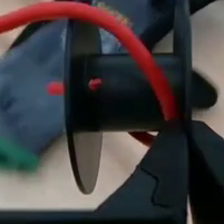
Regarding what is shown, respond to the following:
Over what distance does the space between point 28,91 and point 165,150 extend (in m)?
0.172

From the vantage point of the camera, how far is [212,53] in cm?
27.8

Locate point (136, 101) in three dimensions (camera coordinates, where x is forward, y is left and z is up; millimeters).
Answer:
(117, -8, 3)

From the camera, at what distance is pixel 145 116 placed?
4.67 inches

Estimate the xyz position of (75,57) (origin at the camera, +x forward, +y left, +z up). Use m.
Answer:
(0.116, 0.011, 0.018)

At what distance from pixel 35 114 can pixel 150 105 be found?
128 mm

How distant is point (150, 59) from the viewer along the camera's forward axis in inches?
4.46

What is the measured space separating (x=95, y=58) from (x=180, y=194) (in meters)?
0.070

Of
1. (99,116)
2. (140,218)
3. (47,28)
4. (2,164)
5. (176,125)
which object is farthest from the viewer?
(47,28)

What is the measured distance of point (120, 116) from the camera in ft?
0.393

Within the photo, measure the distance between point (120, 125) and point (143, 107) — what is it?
0.035 ft

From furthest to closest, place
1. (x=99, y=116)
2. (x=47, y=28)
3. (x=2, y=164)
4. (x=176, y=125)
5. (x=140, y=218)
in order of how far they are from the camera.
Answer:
(x=47, y=28)
(x=2, y=164)
(x=99, y=116)
(x=176, y=125)
(x=140, y=218)

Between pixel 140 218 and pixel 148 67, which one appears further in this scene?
pixel 148 67

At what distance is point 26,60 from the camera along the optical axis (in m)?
0.256

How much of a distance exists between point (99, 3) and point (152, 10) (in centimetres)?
3.9

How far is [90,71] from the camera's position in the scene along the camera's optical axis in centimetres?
12.1

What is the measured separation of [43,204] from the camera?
0.738 feet

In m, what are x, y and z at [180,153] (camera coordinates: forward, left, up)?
(0.082, -0.016, -0.009)

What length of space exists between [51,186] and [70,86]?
0.132 m

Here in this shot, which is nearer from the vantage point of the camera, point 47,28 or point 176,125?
point 176,125

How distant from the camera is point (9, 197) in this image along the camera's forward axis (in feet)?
0.746

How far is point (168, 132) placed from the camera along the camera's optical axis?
0.095m

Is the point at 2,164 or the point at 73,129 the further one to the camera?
the point at 2,164
